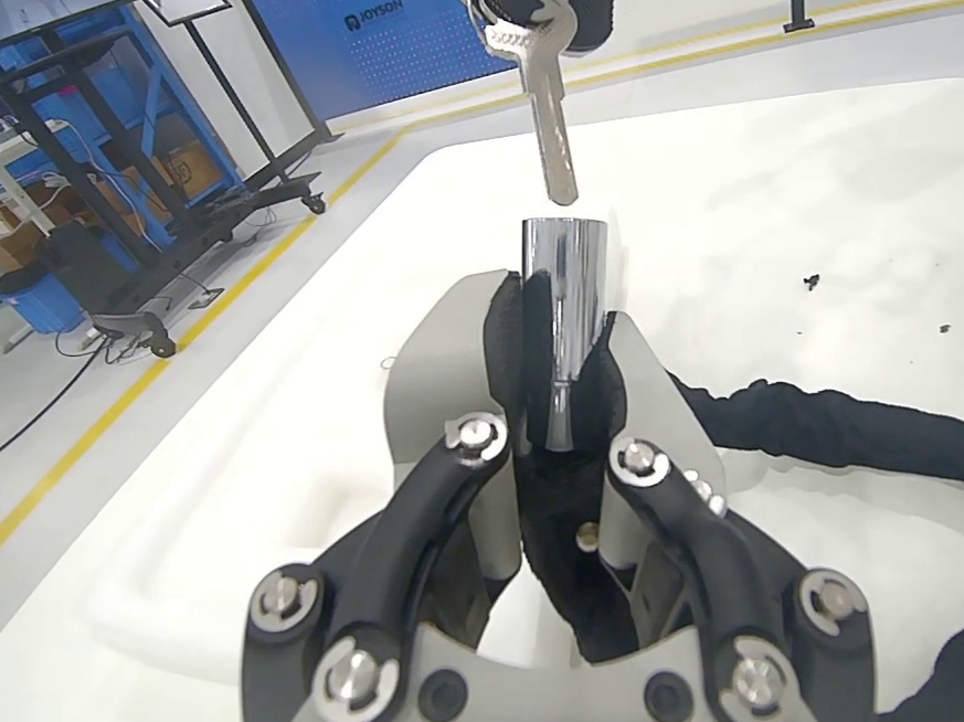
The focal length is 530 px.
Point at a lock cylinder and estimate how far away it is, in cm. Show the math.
Position in the image: (561, 254)
Edges: (564, 216), (564, 444)
Apparent size = 444 - 216 = 228 px
Physical size: about 5.1 cm
Depth = focal length * physical size / apparent size = 530 * 5.1 / 228 = 11.9 cm
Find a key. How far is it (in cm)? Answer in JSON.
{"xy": [550, 113], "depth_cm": 13.1}
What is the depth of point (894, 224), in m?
0.342
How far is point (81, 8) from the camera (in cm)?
171.0
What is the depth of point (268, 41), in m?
3.160
